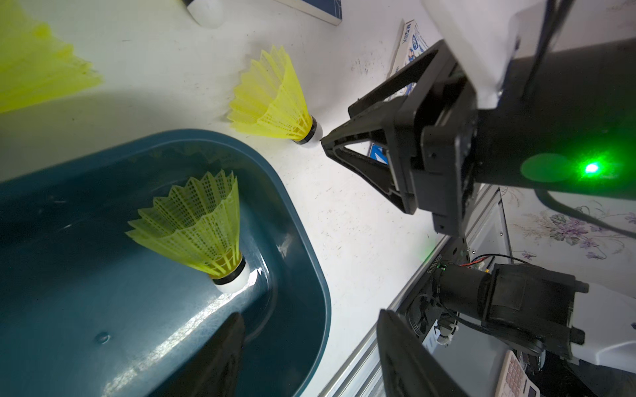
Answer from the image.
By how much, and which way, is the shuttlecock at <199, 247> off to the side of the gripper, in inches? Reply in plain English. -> The left/right gap between the gripper fingers and the shuttlecock at <199, 247> measures 2.5 in to the left.
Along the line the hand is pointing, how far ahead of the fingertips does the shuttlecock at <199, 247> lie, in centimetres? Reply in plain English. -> The approach-axis offset between the TCP and the shuttlecock at <199, 247> is 3.6 cm.
